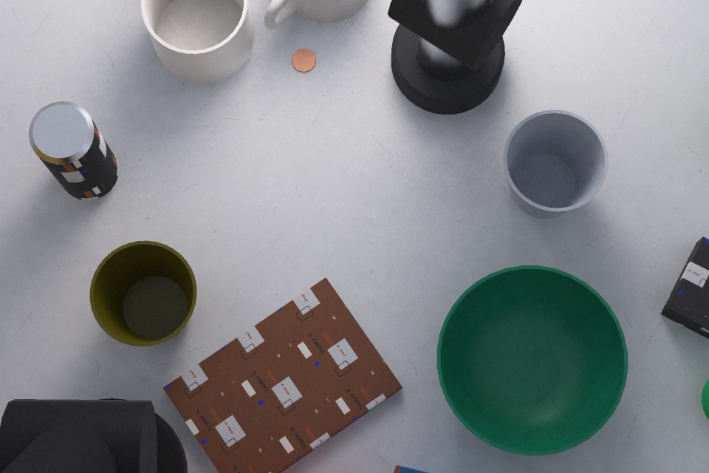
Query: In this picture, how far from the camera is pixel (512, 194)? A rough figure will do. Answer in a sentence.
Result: The range from the camera to pixel (512, 194) is 1.3 m.
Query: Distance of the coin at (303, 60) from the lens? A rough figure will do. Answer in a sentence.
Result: Measured from the camera, the coin at (303, 60) is 1.4 m away.
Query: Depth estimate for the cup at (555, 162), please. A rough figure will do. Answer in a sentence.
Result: From the viewpoint of this photo, the cup at (555, 162) is 1.3 m away.
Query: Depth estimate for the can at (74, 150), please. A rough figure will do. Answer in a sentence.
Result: The camera is separated from the can at (74, 150) by 1.2 m.
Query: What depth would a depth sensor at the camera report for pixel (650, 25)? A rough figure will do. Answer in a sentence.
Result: From where the picture was taken, pixel (650, 25) is about 1.4 m away.
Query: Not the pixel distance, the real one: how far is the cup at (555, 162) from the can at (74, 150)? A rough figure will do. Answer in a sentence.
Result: The real-world distance between the cup at (555, 162) and the can at (74, 150) is approximately 0.4 m.
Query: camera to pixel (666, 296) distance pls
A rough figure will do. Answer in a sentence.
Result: The range from the camera to pixel (666, 296) is 1.3 m.
